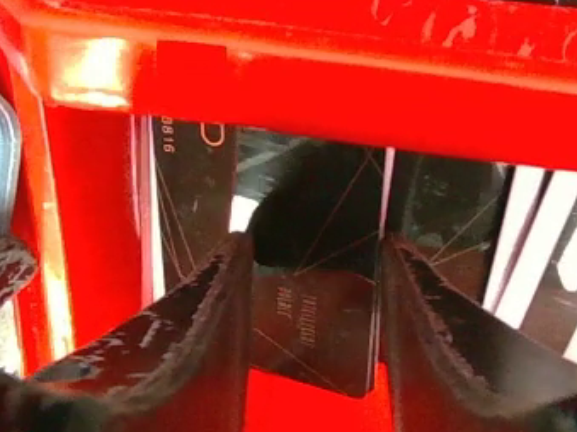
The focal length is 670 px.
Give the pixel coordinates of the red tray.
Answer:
[457, 63]

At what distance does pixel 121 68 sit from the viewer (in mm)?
76

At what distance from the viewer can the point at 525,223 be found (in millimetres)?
141

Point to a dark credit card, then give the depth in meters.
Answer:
[317, 320], 0.148 meters

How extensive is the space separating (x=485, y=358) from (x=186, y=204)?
0.081m

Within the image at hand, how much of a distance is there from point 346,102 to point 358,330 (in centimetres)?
8.4

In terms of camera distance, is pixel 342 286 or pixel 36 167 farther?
pixel 342 286

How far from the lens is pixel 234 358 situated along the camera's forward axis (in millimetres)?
108

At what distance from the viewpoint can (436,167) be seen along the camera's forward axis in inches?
5.56

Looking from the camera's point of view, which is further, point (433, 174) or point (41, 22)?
point (433, 174)

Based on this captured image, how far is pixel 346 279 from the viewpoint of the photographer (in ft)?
0.467

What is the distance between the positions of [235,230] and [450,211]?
4.7 cm

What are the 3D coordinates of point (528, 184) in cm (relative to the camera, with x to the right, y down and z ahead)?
(5.0, -0.7, 13.7)

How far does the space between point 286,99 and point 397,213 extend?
0.079 metres

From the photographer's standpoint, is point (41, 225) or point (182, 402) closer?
point (182, 402)

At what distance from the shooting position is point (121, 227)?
5.51 inches

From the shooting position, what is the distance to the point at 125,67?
0.075 meters

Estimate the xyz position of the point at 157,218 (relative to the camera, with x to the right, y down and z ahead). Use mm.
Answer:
(-28, 0, 148)

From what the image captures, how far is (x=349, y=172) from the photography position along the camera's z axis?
0.428 ft
